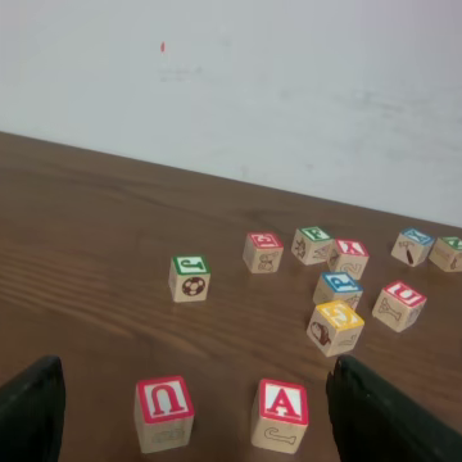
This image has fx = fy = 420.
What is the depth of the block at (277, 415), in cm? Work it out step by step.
Real span ≈ 3.4 cm
Endpoints: (252, 411), (307, 421)
Span in the image = √((307 − 252)² + (421 − 411)²) = 56 px
Distance from the camera = focal length × real span / span in the image = 420 × 3.4 / 56 = 25.5 cm
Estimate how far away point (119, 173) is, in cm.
59.9
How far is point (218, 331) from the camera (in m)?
0.350
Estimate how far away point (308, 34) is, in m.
0.518
